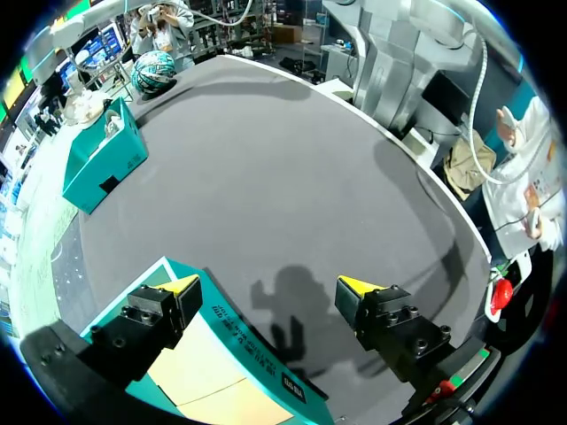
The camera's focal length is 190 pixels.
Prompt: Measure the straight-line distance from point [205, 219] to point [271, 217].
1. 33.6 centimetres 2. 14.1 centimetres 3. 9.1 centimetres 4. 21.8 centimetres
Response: 2

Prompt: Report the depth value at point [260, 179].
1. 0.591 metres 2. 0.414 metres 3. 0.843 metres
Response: 2

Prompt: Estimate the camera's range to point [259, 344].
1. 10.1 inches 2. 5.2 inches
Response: 1

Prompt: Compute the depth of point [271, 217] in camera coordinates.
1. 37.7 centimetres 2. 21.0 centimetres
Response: 1

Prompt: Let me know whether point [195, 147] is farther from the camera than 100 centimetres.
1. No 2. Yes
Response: 1

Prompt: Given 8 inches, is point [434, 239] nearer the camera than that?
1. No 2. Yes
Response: 1

